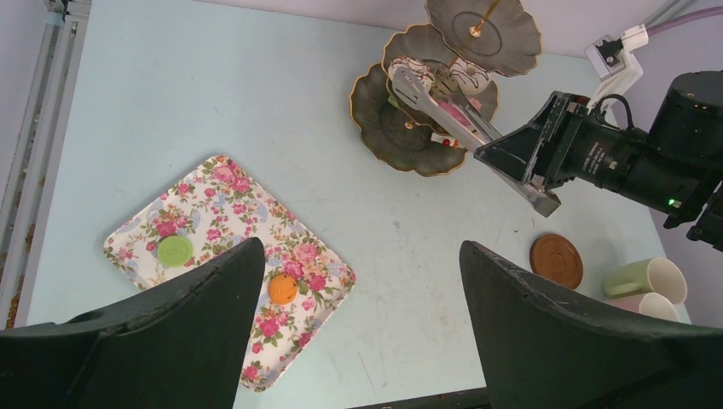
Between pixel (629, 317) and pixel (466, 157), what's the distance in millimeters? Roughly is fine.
665mm

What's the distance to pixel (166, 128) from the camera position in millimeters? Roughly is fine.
573mm

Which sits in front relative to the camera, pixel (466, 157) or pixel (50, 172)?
pixel (50, 172)

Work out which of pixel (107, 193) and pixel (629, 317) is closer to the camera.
pixel (629, 317)

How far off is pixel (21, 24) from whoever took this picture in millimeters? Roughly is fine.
567mm

